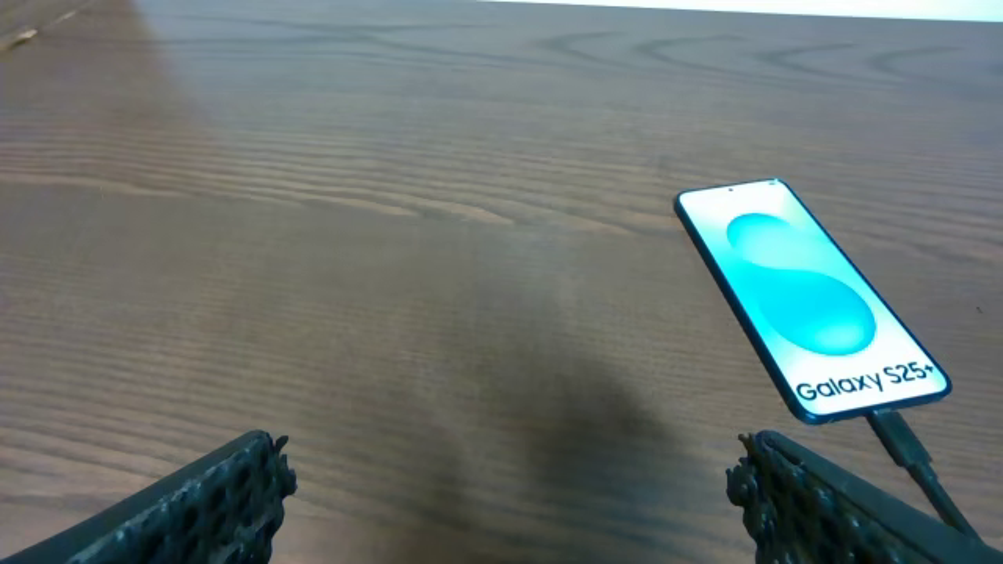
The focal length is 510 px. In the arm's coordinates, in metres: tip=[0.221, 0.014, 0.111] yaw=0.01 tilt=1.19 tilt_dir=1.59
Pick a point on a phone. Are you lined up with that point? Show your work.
Phone: pixel (843, 357)
Spot straight below the gripper: below the image
Error right in the image ≈ 0.161 m
Error up in the image ≈ 0.096 m
Image right, in the arm's axes = (cos(yaw), sin(yaw)) = (cos(0.01), sin(0.01)) = (1.000, 0.010)
Image up, in the arm's axes = (-sin(yaw), cos(yaw)) = (-0.010, 1.000)
Move = error right × image right + error up × image up = 0.161 × (1.000, 0.010) + 0.096 × (-0.010, 1.000) = (0.160, 0.098) m
Target = tip + move = (0.221, 0.014) + (0.160, 0.098) = (0.381, 0.112) m
Distance to move = √(0.160² + 0.098²) = 0.188 m
Lined up (within 0.02 m)? 0.188 ≥ 0.02, so no
